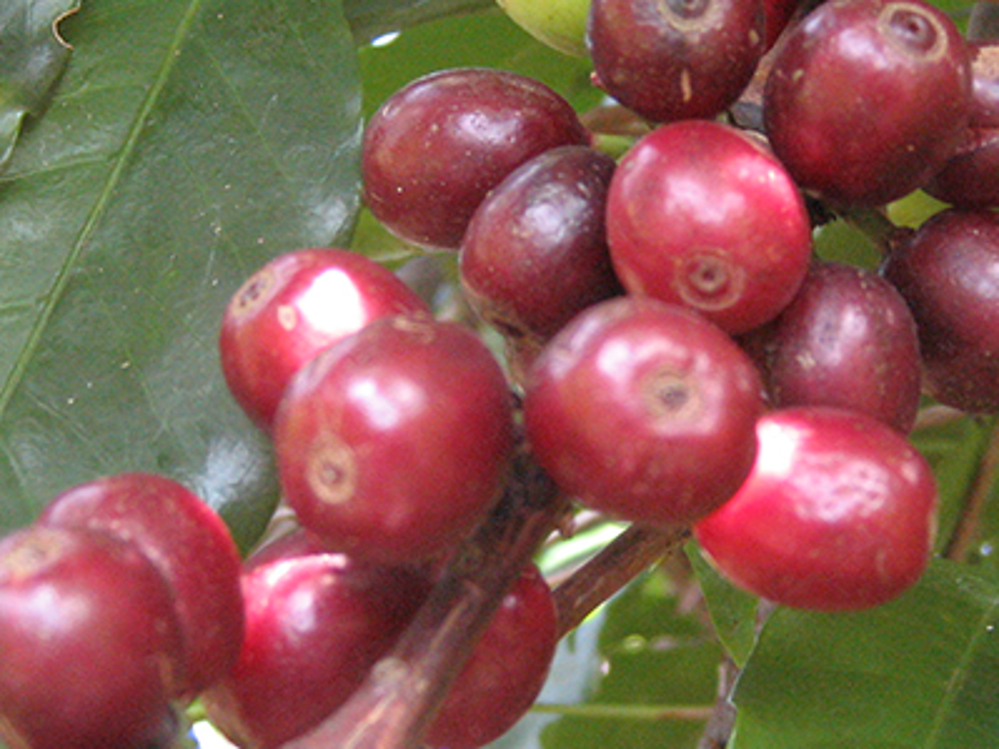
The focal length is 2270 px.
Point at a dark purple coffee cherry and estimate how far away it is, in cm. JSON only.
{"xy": [644, 412], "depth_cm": 12.7}
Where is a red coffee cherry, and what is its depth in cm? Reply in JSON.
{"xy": [827, 514], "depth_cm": 13.4}
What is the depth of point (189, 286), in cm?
18.2
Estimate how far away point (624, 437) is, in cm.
12.7
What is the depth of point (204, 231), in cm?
18.5
